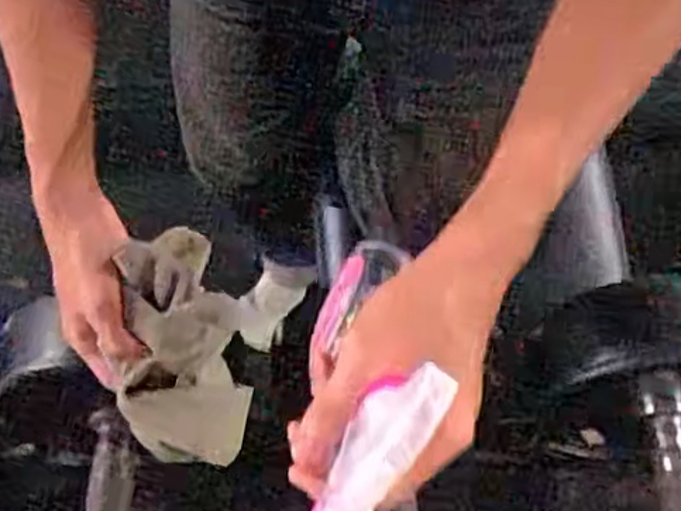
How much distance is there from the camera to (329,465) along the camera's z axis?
1.245 feet

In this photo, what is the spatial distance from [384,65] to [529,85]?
0.300m

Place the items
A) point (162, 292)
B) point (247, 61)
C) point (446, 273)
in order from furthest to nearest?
1. point (247, 61)
2. point (162, 292)
3. point (446, 273)

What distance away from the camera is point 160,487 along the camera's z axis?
66.4cm

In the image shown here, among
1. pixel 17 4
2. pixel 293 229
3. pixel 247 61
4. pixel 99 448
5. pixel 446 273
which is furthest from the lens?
pixel 293 229

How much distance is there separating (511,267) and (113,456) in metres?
0.388

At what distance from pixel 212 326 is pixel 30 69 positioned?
0.653ft

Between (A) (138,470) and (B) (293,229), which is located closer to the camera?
(A) (138,470)

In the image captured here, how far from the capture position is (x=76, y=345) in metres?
0.581

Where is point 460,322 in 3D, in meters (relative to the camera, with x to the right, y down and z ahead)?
(0.052, 0.029, 0.388)

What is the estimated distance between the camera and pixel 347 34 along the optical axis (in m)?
0.724

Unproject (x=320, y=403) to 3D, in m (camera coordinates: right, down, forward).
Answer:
(-0.009, 0.063, 0.387)

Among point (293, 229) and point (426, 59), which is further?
point (293, 229)

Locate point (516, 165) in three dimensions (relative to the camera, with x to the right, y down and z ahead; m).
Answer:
(0.082, -0.042, 0.414)

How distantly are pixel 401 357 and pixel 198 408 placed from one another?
9.31 inches

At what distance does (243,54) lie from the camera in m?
0.776

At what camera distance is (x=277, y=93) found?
2.595 ft

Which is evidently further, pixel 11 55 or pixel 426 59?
pixel 426 59

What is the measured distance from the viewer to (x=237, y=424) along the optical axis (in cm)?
60.6

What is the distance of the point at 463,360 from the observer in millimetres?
389

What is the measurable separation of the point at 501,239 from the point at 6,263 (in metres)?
0.553

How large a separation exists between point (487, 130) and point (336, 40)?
0.150 metres

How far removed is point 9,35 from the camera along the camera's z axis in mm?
520
